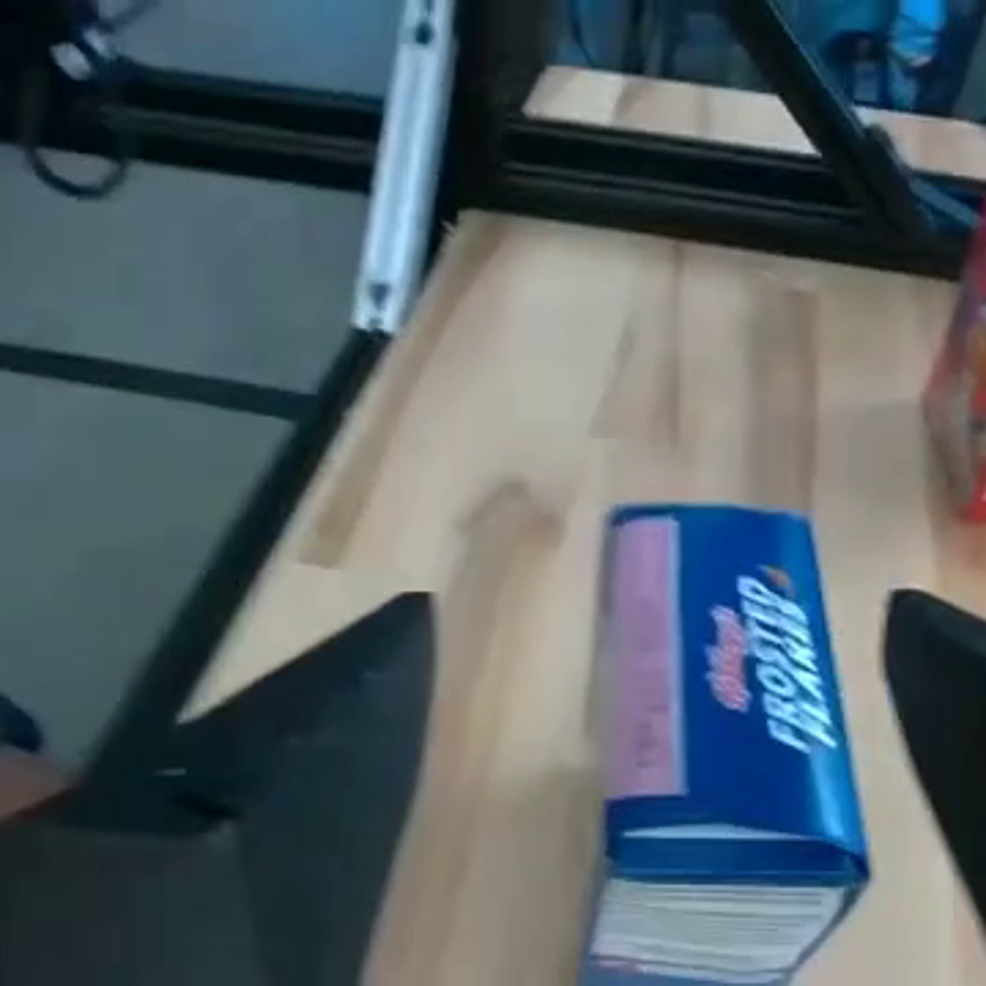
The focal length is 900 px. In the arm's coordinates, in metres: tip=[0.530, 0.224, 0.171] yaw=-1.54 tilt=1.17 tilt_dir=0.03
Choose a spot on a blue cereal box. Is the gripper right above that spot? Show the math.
Blue cereal box: pixel (732, 877)
Spot straight below the gripper: (666, 796)
Error right in the image: about 0.010 m
Error up in the image: about -0.009 m
Image right, in the arm's axes = (cos(yaw), sin(yaw)) = (cos(-1.54), sin(-1.54)) = (0.031, -1.000)
Image up, in the arm's axes = (-sin(yaw), cos(yaw)) = (1.000, 0.031)
Move = error right * image right + error up * image up = 0.010 * (0.031, -1.000) + (-0.009) * (1.000, 0.031) = (-0.009, -0.010) m
Goal = tip + move = (0.530, 0.224) + (-0.009, -0.010) = (0.521, 0.214) m
Distance to move = sqrt((-0.009)^2 + (-0.010)^2) = 0.013 m
Lined up (within 0.02 m)? 0.013 < 0.02, so yes
